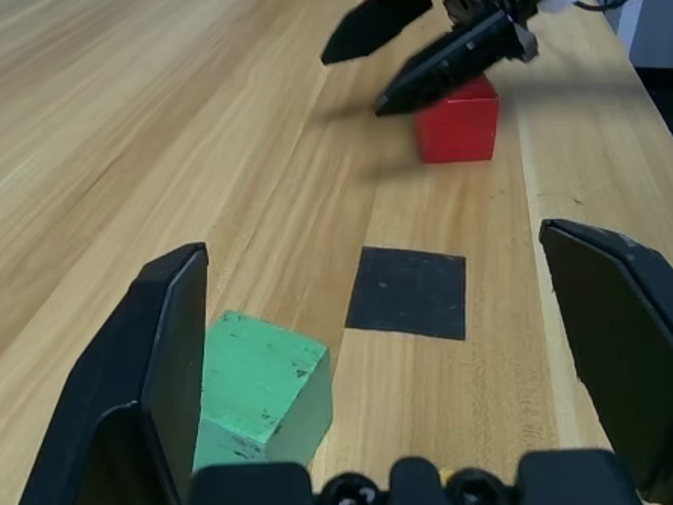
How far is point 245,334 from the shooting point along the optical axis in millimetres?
195

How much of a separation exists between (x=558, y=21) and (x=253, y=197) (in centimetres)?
36.1

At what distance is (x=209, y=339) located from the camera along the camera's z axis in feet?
0.634

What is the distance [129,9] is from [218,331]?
1.748 ft

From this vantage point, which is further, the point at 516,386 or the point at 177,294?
the point at 516,386

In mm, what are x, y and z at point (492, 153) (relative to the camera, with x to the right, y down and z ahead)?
(91, -59, 353)

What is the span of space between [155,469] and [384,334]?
0.175 m

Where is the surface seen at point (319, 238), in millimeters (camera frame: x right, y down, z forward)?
(-9, -8, 301)

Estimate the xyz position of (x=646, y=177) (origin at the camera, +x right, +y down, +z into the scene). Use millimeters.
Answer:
(172, -42, 337)

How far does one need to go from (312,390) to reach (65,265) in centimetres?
16.3

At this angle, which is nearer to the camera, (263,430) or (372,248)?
(263,430)

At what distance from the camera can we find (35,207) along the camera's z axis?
12.79 inches

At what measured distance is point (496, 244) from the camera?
0.295m

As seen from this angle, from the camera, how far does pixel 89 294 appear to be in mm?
269

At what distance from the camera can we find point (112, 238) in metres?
0.302

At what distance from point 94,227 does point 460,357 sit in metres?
0.199

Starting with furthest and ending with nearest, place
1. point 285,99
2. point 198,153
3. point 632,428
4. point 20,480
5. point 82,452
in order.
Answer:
1. point 285,99
2. point 198,153
3. point 20,480
4. point 632,428
5. point 82,452

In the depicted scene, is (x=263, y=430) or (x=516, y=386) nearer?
(x=263, y=430)

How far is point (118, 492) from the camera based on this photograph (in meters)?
0.076

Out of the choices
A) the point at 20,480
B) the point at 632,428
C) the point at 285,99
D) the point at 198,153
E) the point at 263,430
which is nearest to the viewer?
the point at 632,428

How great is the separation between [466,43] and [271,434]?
0.220 meters

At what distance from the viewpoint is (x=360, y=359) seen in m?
0.240

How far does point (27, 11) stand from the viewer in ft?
2.019
